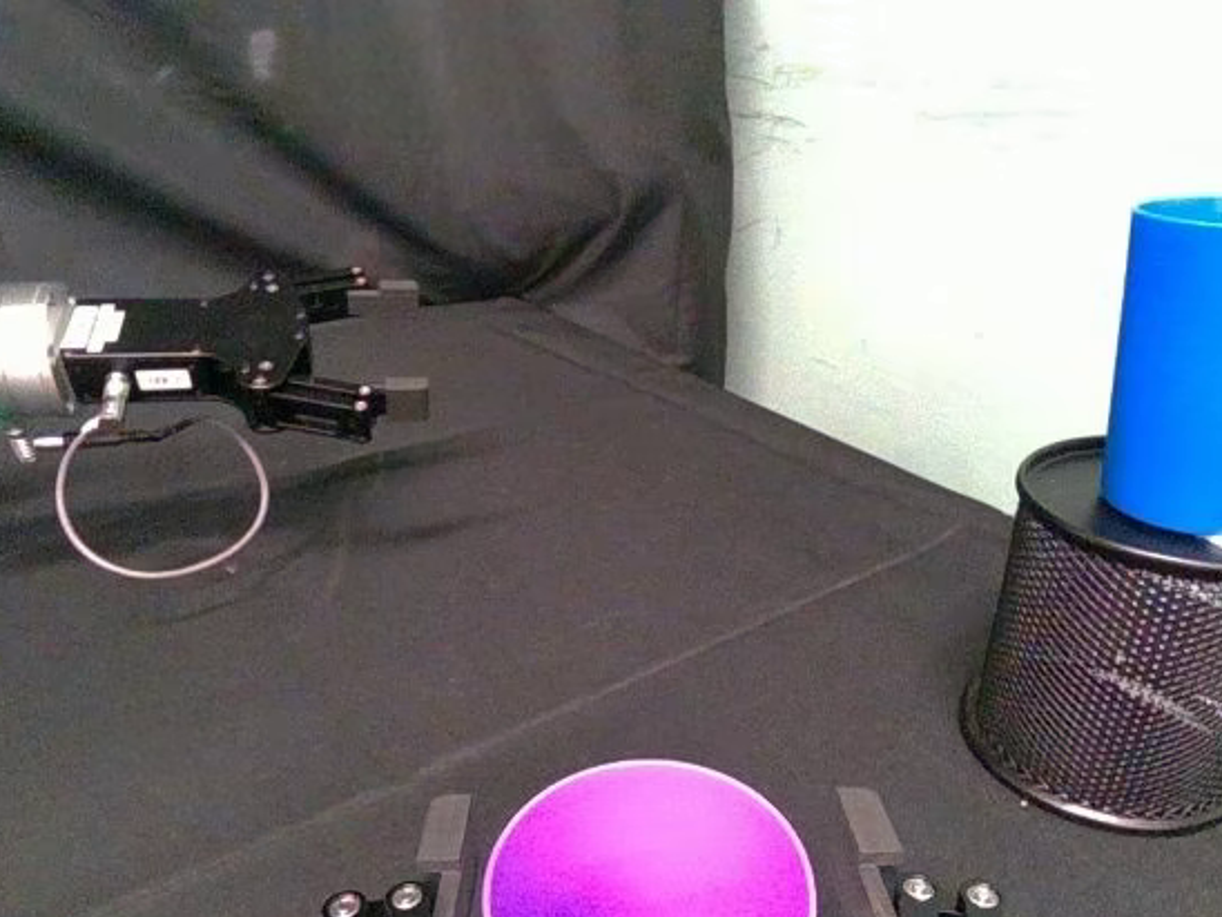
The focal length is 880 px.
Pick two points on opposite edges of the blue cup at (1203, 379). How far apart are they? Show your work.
Physical span ~ 9.4 cm
Opposite edges: (1203, 199), (1203, 536)
Span in the image = 536 - 199 = 337 px
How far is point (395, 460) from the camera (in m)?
0.543
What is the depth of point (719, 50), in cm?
80.1
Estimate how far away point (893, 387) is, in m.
0.859
